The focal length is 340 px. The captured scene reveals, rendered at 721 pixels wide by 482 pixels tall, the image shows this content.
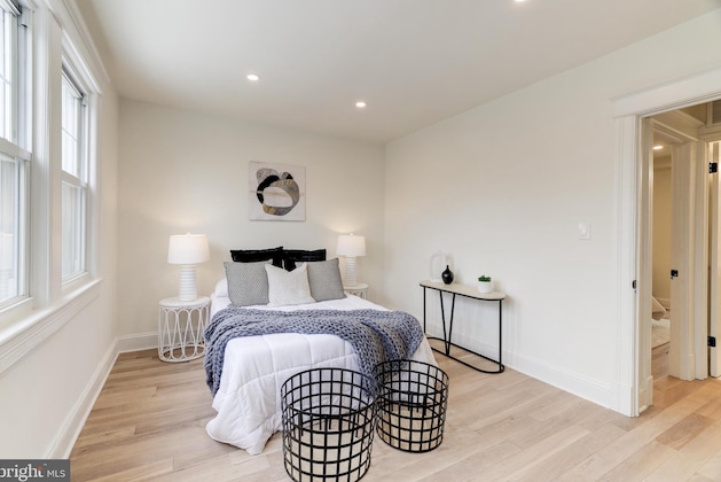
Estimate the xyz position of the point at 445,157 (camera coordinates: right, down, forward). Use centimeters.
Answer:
(95, -93, 381)

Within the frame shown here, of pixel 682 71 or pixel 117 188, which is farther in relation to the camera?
pixel 117 188

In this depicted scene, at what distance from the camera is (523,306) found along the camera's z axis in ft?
9.86

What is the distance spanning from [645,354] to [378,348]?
1907mm

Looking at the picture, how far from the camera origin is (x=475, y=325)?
3.50m

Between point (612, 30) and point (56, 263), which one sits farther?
point (612, 30)

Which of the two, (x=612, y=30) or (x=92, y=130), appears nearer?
(x=612, y=30)

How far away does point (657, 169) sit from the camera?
559 cm

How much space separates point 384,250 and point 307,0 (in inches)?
133

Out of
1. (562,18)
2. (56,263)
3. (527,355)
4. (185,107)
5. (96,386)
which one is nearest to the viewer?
(56,263)

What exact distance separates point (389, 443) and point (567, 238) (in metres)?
2.03

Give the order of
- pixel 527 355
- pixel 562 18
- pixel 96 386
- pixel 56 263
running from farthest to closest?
pixel 527 355 → pixel 96 386 → pixel 562 18 → pixel 56 263

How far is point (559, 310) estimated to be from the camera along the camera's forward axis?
2731mm

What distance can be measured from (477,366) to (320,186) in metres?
2.73

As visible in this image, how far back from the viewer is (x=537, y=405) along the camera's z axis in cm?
245

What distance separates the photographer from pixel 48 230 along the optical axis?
1.59 m

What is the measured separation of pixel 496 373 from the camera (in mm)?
2979

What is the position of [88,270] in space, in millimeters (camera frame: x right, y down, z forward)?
(-2012, 216, 2503)

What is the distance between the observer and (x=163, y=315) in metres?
3.50

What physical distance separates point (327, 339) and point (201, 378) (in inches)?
53.7

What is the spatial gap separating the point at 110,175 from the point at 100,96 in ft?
2.30

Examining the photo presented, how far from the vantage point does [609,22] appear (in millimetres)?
2030

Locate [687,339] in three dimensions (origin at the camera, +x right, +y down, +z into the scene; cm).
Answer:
(274, 82, 288)
